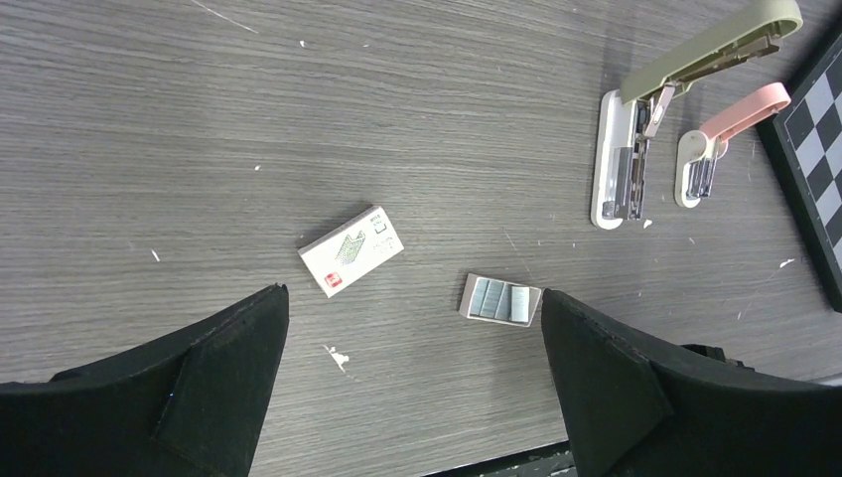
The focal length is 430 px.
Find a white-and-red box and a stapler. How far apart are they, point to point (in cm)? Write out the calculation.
White-and-red box: at (349, 252), depth ≈ 24.7 cm
Stapler: at (703, 144), depth ≈ 34.7 cm
Difference across the image ≈ 28.5 cm
Depth difference = 34.7 − 24.7 = 10.0 cm
Distance = √(difference across the image² + depth difference²) = √(28.5² + 10.0²) = 30.2 cm
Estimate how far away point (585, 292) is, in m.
0.351
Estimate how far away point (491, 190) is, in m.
0.299
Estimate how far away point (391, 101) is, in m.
0.260
